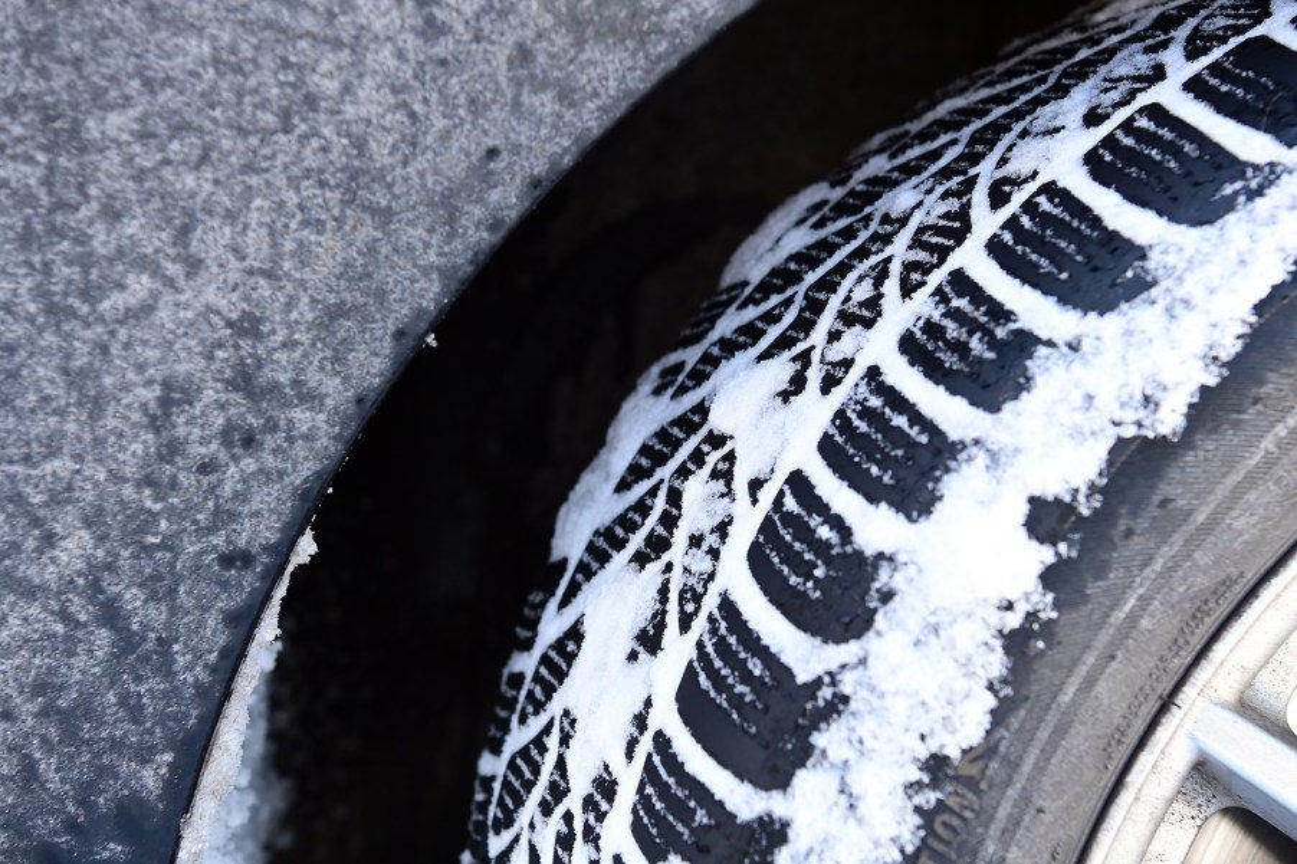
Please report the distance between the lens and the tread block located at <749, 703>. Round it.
32 cm
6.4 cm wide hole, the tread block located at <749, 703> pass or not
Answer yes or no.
yes
